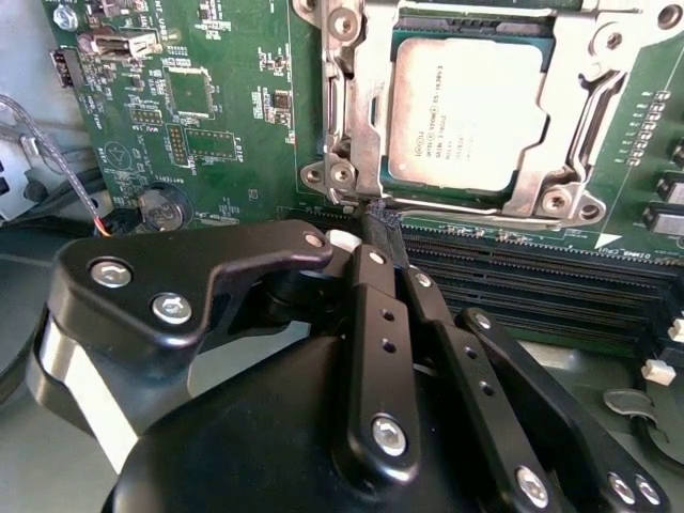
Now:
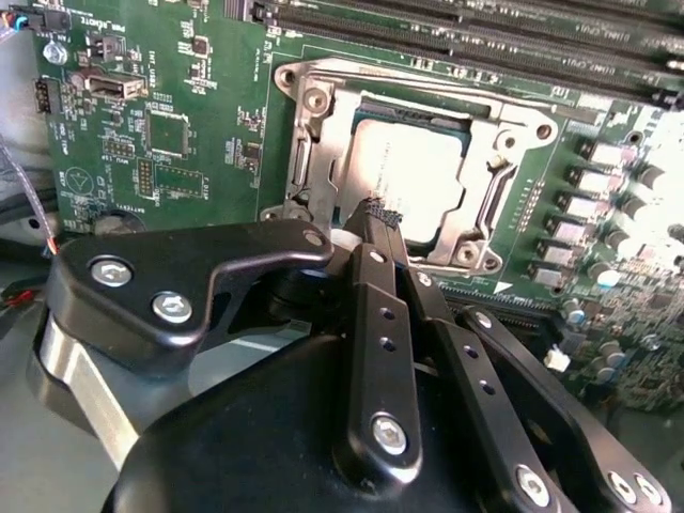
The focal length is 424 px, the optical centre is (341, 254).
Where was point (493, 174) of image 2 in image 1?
[589, 91]
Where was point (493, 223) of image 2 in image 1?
[591, 158]
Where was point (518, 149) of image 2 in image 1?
[628, 48]
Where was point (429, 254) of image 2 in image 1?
[504, 205]
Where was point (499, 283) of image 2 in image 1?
[603, 235]
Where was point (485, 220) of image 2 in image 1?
[580, 155]
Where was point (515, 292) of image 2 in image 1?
[626, 245]
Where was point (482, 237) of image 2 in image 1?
[576, 178]
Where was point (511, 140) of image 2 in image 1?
[616, 38]
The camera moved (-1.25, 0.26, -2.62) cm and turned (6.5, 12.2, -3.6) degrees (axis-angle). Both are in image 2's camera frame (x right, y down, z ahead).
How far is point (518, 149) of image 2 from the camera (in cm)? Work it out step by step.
Same point in image 1: (628, 48)
Lens distortion: small
Corrected for the turn = (628, 48) rotated by (-6.5, -12.2, 3.6) degrees = (512, 136)
Parallax in y = 136 − 149 = -13 px
Pixels from centre = 136 − 254 = -118 px
Depth = (focal length × move down − pixels from centre × move ahead) / parallax = (424 × 0.26 − (-118) × (-2.62)) / (-13) = (110.24 − 309.16) / (-13) = -198.92 / (-13) = 15.3 cm
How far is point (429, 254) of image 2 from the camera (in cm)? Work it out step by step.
Same point in image 1: (504, 205)
Lens distortion: small
Corrected for the turn = (504, 205) rotated by (-6.5, -12.2, 3.6) degrees = (407, 262)
Parallax in x = 407 − 429 = -22 px
Pixels from centre = 407 − 341 = 66 px
Depth = (focal length × move right − pixels from centre × move ahead) / parallax = (424 × (-1.25) − 66 × (-2.62)) / (-22) = (-530 − (-172.92)) / (-22) = -357.08 / (-22) = 16.2 cm
